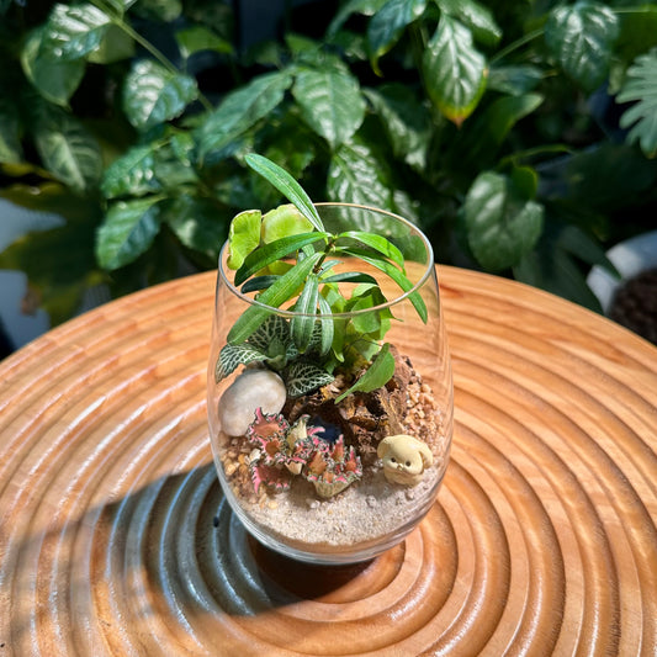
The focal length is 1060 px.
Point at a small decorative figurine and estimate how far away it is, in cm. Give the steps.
Location: (404, 459)
Endpoints: (380, 443), (423, 472)
Apparent span = √((423 - 380)² + (472 - 443)²) = 52 px
Real span ≈ 1.9 cm
Depth = focal length · real span / apparent span = 1060 · 1.9 / 52 = 38.7 cm
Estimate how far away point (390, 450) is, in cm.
37.7
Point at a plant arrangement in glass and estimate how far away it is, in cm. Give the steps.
Location: (327, 376)
Endpoints: (282, 169), (342, 561)
Apparent span = √((342 - 282)² + (561 - 169)²) = 397 px
Real span ≈ 14.4 cm
Depth = focal length · real span / apparent span = 1060 · 14.4 / 397 = 38.4 cm
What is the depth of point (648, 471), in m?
0.450
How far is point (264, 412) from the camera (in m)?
0.382
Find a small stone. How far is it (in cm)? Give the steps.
Location: (250, 399)
Endpoints: (221, 424), (279, 376)
Apparent span = √((279 - 221)² + (424 - 376)²) = 75 px
Real span ≈ 2.7 cm
Depth = focal length · real span / apparent span = 1060 · 2.7 / 75 = 38.2 cm
